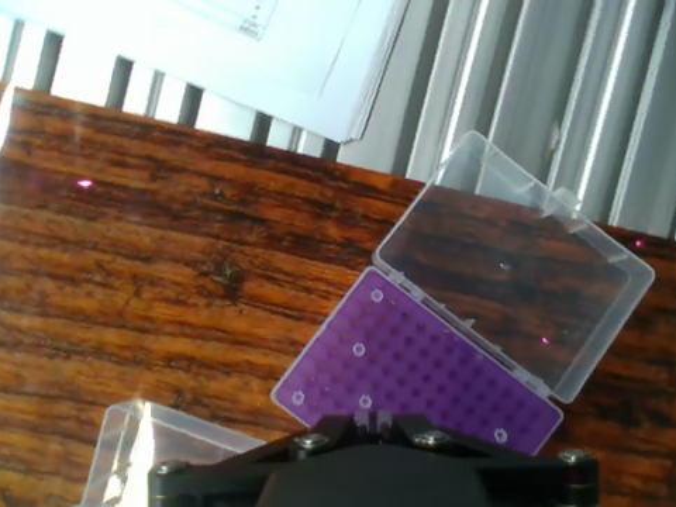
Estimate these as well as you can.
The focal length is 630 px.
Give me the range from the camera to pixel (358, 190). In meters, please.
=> 0.351 meters.
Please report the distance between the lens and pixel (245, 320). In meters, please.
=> 0.356 meters.
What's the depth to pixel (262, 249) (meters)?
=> 0.354 meters.
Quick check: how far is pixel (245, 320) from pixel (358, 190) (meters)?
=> 0.095 meters.
